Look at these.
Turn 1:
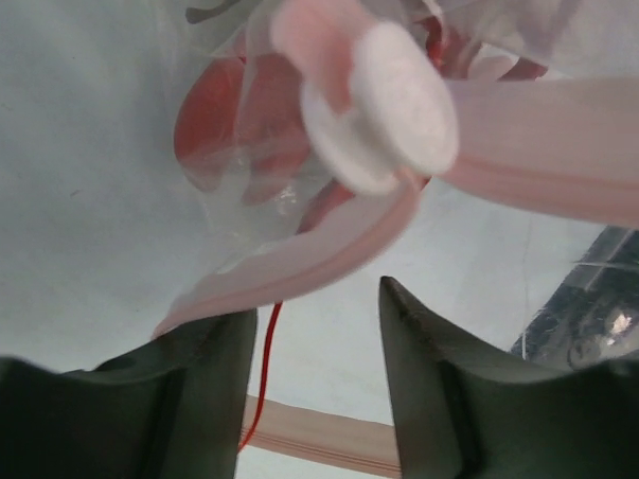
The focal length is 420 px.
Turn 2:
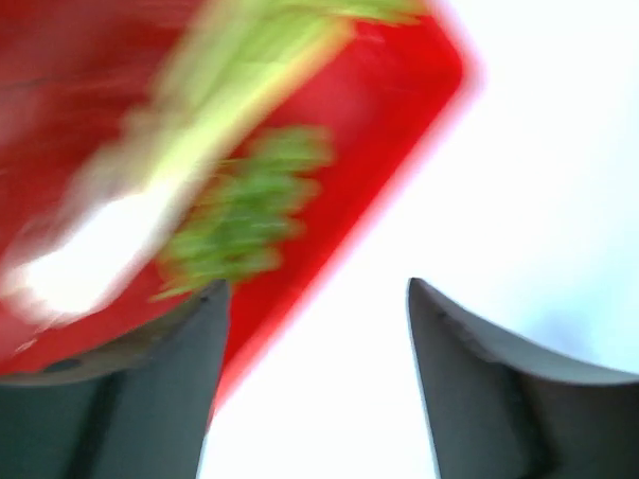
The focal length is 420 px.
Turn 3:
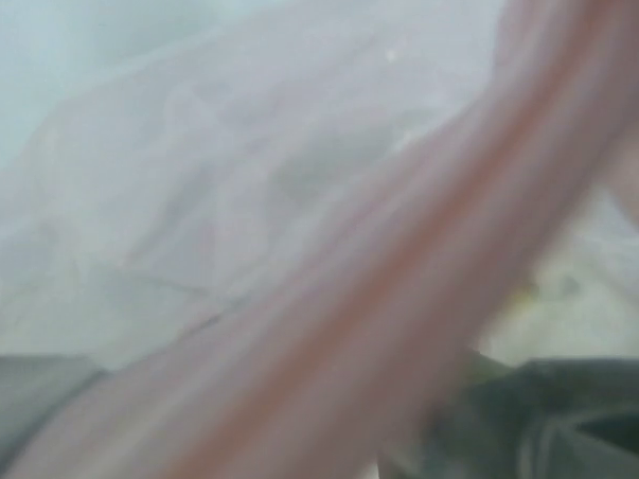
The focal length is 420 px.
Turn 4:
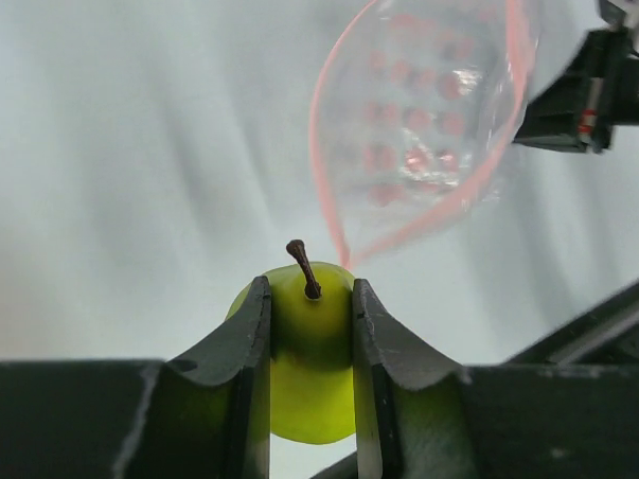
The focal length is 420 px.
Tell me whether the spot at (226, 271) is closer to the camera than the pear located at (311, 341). No.
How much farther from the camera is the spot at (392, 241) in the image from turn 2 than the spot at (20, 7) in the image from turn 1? 26.2cm.
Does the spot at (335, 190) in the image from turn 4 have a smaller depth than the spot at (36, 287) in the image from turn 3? No.
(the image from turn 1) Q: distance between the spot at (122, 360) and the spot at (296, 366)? 13.8cm.
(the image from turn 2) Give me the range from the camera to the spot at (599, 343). 52.0cm.
